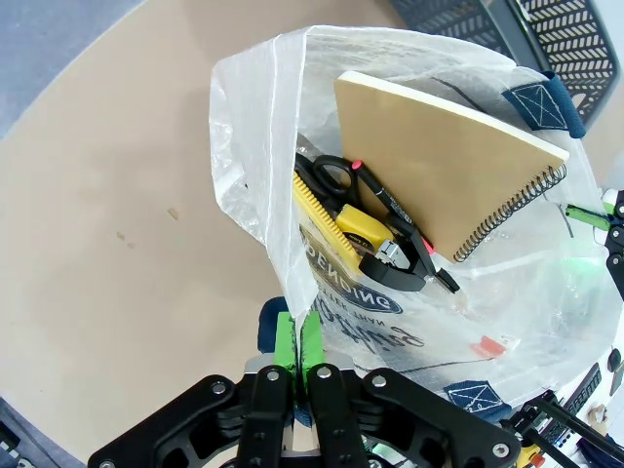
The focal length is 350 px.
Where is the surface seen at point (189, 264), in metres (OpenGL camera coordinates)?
(-0.124, -0.026, -0.345)

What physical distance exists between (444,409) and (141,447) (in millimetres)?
82

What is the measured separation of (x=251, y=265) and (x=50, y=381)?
0.988 ft

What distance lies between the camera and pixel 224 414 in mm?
93

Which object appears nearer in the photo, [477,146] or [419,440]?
[419,440]

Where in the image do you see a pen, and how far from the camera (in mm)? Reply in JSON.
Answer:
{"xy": [393, 207], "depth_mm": 257}

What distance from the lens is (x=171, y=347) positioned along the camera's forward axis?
36.0cm

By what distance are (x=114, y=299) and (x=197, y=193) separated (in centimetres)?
14.5

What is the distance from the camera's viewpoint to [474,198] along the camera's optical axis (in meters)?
0.21

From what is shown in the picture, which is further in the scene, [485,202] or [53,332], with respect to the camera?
[53,332]

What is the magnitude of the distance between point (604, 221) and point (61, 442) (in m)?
0.64

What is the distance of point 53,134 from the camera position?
274mm

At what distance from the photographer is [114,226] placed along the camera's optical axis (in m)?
0.31

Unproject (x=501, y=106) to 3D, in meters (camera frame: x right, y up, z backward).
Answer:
(0.102, 0.071, -0.161)

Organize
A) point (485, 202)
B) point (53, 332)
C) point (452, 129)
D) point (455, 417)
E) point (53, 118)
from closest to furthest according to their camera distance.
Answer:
point (455, 417)
point (452, 129)
point (485, 202)
point (53, 118)
point (53, 332)

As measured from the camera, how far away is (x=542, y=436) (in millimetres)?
745

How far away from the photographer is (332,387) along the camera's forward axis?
0.10 meters

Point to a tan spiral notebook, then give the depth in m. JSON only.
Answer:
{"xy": [438, 167], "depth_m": 0.207}

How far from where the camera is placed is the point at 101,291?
0.33 m
